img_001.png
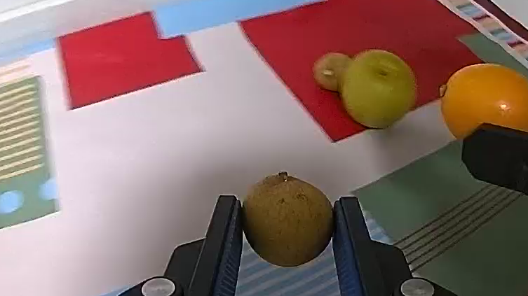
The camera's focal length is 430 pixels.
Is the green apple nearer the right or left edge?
right
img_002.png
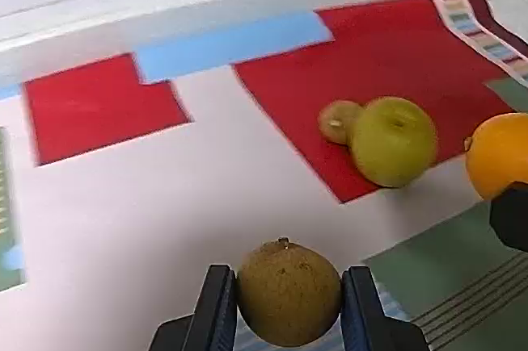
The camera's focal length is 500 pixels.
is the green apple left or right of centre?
right
